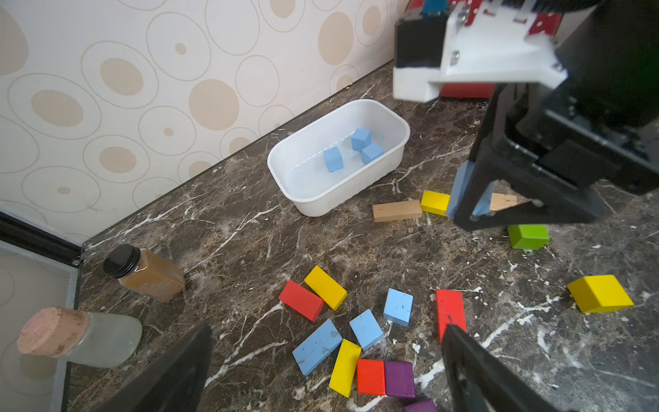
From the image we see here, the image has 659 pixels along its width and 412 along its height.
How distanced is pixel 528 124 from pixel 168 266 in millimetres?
459

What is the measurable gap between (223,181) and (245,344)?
1.072ft

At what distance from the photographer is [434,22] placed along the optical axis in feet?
0.408

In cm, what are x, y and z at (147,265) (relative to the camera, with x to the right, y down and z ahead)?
(-25.6, 8.1, 32.7)

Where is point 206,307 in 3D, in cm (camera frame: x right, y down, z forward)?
(-19.0, 15.0, 36.2)

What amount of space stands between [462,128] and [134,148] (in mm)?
675

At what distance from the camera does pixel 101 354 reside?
310 millimetres

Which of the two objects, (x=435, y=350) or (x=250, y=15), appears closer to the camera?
(x=435, y=350)

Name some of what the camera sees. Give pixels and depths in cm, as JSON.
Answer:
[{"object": "tub", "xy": [321, 204], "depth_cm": 37.4}]

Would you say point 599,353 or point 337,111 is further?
point 337,111

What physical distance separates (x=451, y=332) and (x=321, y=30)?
2.087 feet

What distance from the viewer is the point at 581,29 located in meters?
0.114

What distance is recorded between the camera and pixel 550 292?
28.1 centimetres

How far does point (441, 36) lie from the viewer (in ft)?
0.418

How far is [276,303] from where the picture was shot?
34.3 cm

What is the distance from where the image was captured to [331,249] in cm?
37.2

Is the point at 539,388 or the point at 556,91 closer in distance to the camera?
the point at 556,91

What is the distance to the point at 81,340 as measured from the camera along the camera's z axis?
288 millimetres
